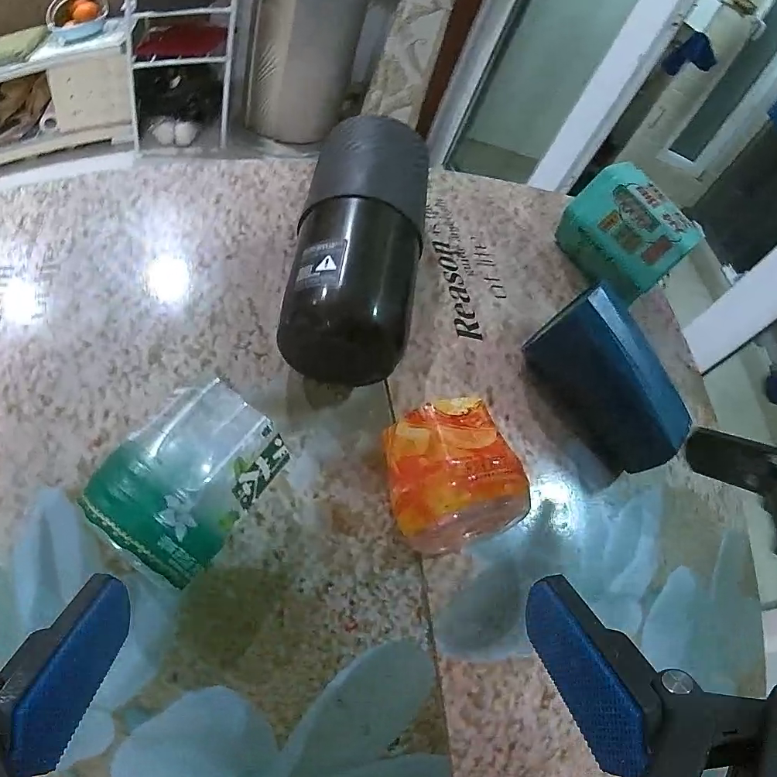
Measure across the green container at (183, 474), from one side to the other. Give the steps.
True span ≈ 5.5 cm
Opposite edges: (134, 435), (238, 519)
Span in the image = √((238 - 134)² + (519 - 435)²) = 134 px
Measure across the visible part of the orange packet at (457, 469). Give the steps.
True span ≈ 6.0 cm
Opposite edges: (389, 497), (511, 447)
Span in the image = √((511 - 389)² + (497 - 447)²) = 132 px
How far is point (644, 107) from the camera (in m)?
1.084
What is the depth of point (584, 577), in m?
0.256
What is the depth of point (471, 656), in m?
0.228
